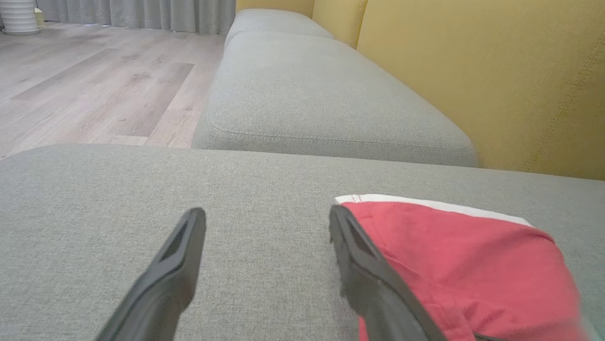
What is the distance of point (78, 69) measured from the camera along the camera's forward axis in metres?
1.818

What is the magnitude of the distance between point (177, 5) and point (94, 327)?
3.757 metres

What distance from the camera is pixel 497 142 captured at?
68.4 centimetres

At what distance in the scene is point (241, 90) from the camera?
0.688 metres

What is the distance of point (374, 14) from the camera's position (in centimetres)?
138.4

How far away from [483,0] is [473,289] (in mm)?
792

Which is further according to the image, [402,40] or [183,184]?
[402,40]

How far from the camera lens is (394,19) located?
119.1cm

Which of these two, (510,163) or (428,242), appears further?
(510,163)

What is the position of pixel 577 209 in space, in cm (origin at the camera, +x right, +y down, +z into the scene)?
(31.8, 4.6, 38.9)

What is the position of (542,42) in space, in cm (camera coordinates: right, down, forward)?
(42.4, -22.6, 60.5)

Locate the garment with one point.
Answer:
(471, 259)

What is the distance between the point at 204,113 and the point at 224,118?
0.066m

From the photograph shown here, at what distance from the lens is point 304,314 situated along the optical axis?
0.205 metres

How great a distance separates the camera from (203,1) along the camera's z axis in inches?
129.62

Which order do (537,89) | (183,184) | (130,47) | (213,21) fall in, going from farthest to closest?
(213,21)
(130,47)
(537,89)
(183,184)

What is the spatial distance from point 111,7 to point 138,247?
3887mm

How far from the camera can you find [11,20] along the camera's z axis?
2364mm
